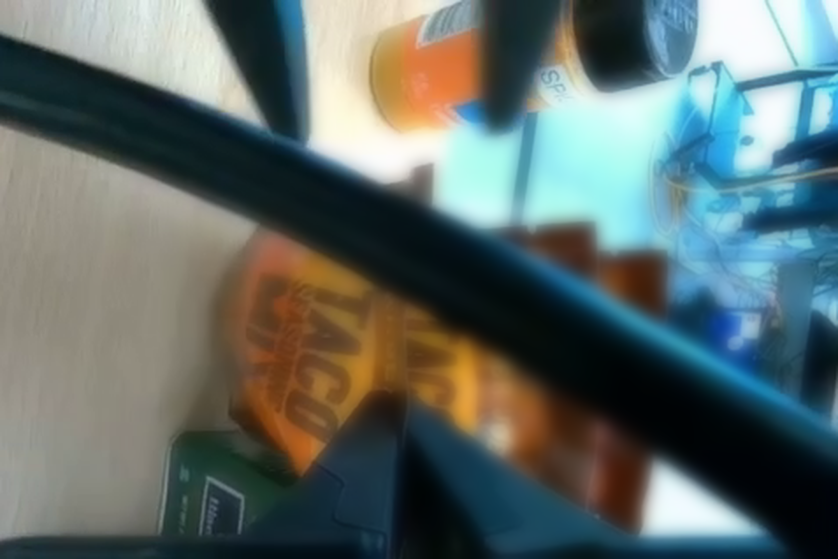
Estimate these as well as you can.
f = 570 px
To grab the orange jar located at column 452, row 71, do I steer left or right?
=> right
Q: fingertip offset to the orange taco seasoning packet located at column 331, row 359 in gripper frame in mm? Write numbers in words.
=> thirteen millimetres to the left; five millimetres up; fifteen millimetres forward
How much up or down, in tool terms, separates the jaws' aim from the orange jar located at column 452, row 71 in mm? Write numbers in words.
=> sixty-eight millimetres up
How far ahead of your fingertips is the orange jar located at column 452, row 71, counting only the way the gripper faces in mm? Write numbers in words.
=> one hundred thirty-six millimetres
